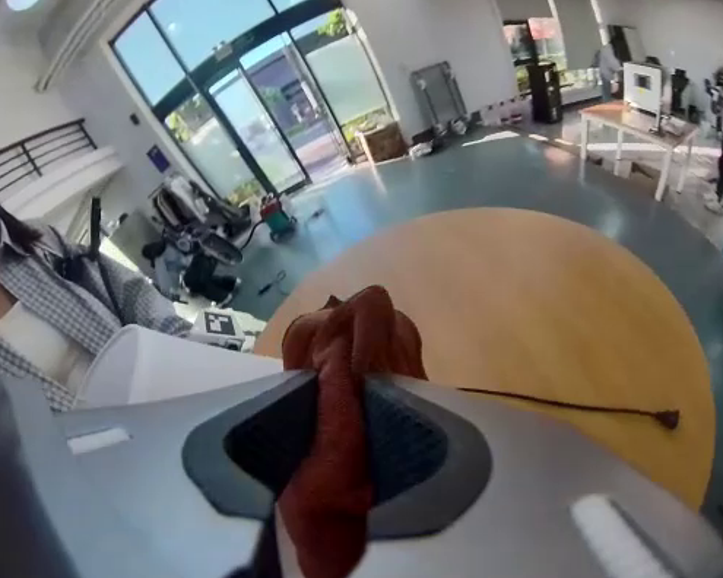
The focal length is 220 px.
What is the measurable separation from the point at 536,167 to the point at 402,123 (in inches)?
79.72

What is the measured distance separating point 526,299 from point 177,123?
15.749ft

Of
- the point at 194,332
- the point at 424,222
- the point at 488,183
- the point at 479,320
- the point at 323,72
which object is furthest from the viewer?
the point at 323,72

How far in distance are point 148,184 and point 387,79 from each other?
4137 millimetres

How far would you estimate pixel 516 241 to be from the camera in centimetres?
44.4

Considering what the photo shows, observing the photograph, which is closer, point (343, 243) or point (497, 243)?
point (497, 243)

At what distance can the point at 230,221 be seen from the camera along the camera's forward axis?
3087 mm

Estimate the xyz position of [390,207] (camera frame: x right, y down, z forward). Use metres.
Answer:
(0.311, -0.838, 2.179)

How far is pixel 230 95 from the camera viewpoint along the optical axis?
234.4cm

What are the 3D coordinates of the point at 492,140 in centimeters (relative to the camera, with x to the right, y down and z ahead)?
(182.6, -195.0, 236.1)

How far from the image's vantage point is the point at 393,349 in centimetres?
11.7

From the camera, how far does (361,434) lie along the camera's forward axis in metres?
0.096

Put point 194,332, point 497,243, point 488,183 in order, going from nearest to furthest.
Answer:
point 194,332, point 497,243, point 488,183

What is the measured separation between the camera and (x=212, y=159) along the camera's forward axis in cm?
291.0

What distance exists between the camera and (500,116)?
2645mm

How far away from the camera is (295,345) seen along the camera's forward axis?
11.9cm

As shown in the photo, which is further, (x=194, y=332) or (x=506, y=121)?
(x=506, y=121)

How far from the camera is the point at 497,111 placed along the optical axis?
2603 millimetres

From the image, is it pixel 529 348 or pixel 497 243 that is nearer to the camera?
pixel 529 348

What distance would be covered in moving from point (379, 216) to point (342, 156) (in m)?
2.015

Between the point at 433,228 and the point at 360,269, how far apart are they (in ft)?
0.764

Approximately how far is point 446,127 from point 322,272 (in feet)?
11.434

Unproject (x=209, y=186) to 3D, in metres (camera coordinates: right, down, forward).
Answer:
(-2.745, -1.825, 3.176)
